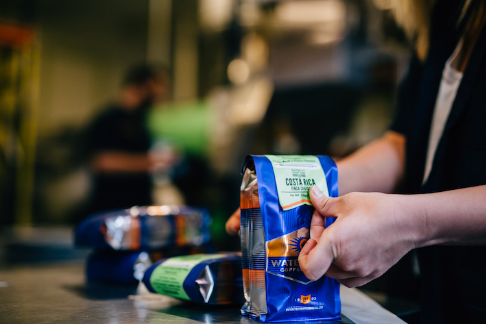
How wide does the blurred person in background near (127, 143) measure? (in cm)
Roughly 48 cm.
